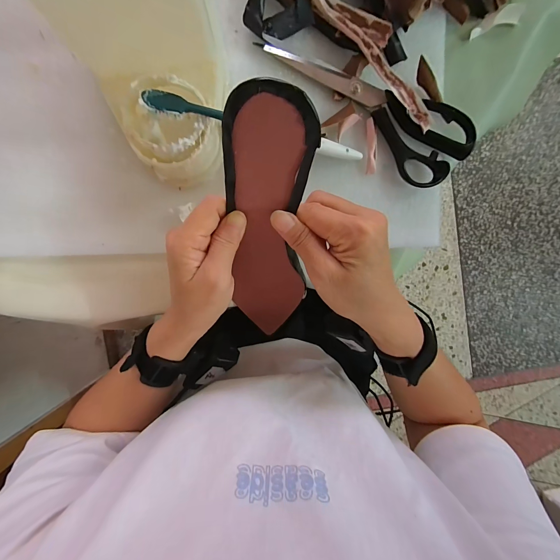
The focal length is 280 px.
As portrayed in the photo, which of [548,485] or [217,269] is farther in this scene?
[548,485]

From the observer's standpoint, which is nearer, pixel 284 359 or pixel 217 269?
pixel 217 269

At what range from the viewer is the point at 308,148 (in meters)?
0.163

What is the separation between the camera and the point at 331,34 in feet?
0.847

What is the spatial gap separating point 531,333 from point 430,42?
118.6 centimetres

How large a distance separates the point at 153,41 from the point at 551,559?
442mm

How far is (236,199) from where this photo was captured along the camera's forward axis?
0.194 meters

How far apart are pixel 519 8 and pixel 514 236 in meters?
0.968

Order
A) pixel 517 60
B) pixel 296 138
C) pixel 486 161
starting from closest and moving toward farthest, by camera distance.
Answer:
pixel 296 138 → pixel 517 60 → pixel 486 161

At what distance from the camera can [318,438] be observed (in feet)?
0.722

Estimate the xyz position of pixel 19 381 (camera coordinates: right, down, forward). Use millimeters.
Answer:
(-586, 228, 638)

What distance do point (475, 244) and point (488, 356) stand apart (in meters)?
0.420

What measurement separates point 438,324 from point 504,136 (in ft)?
2.281

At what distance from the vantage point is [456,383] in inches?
11.24

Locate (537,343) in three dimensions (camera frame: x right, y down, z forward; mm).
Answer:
(955, 234, 1054)

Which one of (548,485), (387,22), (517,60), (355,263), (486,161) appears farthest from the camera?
(548,485)

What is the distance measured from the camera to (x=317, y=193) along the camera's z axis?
210 mm

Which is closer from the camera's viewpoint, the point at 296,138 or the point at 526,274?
the point at 296,138

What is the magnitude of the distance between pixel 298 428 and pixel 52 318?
26.2 cm

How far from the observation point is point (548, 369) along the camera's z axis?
106.4 cm

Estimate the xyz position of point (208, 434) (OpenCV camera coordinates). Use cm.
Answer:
(-5.3, 11.5, 21.2)

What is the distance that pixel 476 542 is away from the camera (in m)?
0.186

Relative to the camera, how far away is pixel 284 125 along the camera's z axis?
0.508 ft
